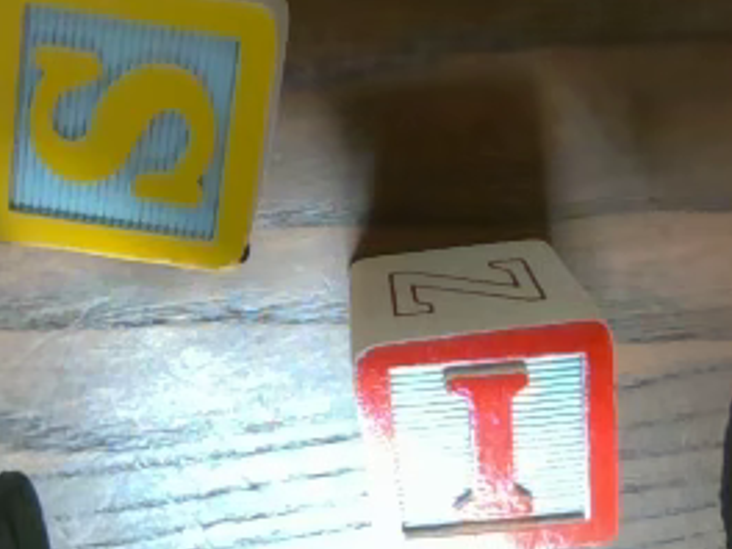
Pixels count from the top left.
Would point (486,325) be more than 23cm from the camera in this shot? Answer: nope
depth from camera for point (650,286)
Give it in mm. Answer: about 136mm
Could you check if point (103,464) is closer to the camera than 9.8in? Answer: yep
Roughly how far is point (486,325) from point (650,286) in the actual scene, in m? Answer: about 0.042m
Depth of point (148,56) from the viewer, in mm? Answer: about 93mm
